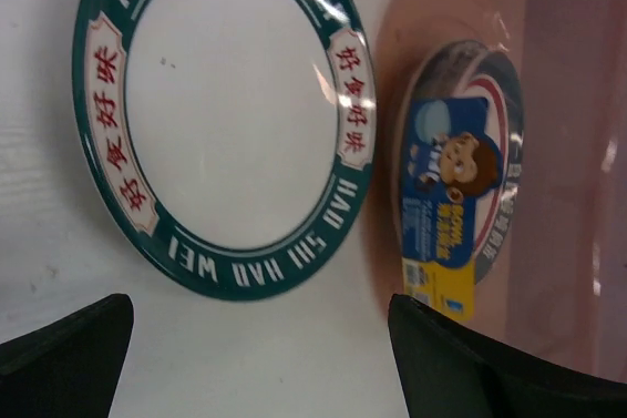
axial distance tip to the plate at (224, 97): 12.2 centimetres
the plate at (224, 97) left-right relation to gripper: Left
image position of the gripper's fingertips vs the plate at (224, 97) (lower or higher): Lower
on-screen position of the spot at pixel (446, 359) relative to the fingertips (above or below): Below
